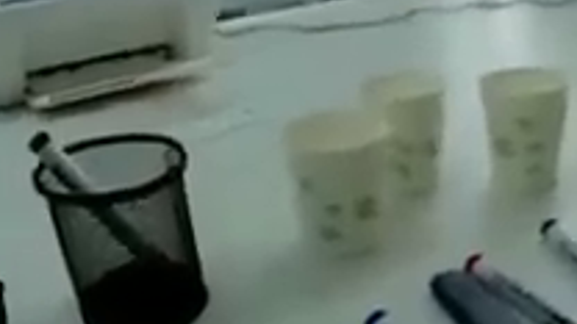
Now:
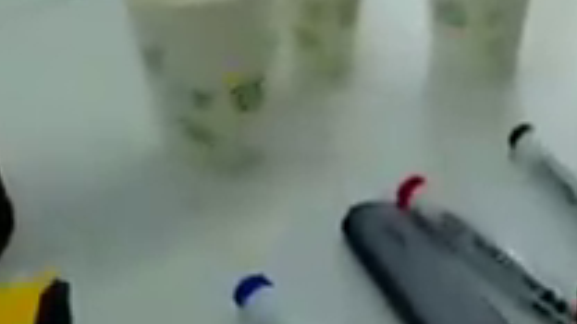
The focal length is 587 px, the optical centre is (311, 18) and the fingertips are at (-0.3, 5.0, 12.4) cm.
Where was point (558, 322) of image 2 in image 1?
out of view
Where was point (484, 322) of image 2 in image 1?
out of view
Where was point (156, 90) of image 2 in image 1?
[303, 204]
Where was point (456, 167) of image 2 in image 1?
[505, 248]
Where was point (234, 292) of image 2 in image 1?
[365, 321]
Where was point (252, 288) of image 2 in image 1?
[377, 318]
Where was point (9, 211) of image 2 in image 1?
[205, 286]
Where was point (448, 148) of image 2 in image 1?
[502, 236]
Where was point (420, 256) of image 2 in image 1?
[478, 298]
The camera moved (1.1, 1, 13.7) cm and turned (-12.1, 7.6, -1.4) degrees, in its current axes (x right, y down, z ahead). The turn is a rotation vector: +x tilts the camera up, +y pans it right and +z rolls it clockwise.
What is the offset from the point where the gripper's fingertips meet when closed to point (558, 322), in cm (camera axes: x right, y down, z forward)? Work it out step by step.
In image 1: out of view, so can't triangulate
Estimated depth ≈ 15.3 cm
Right of the camera ≈ 7.7 cm
Down from the camera ≈ 9.5 cm
From the fingertips = (right, down, depth) - fingertips = (7.7, 9.5, 15.3) - (-0.3, 5.0, 12.4) = (8.0, 4.5, 2.9) cm
Is that point where the fingertips would close? no
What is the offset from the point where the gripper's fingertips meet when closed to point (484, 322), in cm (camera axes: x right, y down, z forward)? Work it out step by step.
In image 1: out of view, so can't triangulate
Estimated depth ≈ 15.2 cm
Right of the camera ≈ 5.1 cm
Down from the camera ≈ 9.1 cm
From the fingertips = (right, down, depth) - fingertips = (5.1, 9.1, 15.2) - (-0.3, 5.0, 12.4) = (5.4, 4.1, 2.8) cm
Is that point where the fingertips would close? no
